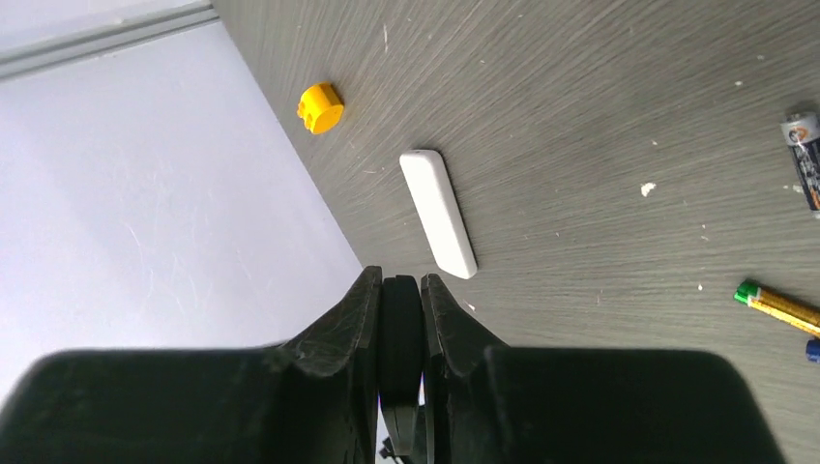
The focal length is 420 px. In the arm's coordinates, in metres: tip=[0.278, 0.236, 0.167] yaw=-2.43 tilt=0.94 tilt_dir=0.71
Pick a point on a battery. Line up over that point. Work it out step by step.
Battery: pixel (801, 126)
Going straight down, the gripper lands at: (654, 129)
Gap right in the picture ≈ 0.048 m
Gap up in the picture ≈ 0.031 m
Picture right, in the arm's axes = (cos(yaw), sin(yaw)) = (cos(-2.43), sin(-2.43)) = (-0.757, -0.653)
Picture up, in the arm's axes = (-sin(yaw), cos(yaw)) = (0.653, -0.757)
Move = gap right × picture right + gap up × picture up = 0.048 × (-0.757, -0.653) + 0.031 × (0.653, -0.757) = (-0.016, -0.055) m
New position = tip + move = (0.278, 0.236) + (-0.016, -0.055) = (0.262, 0.181) m
Length of the move = √((-0.016)² + (-0.055)²) = 0.057 m
Lined up to begin with (within 0.02 m)? 0.057 ≥ 0.02, so no
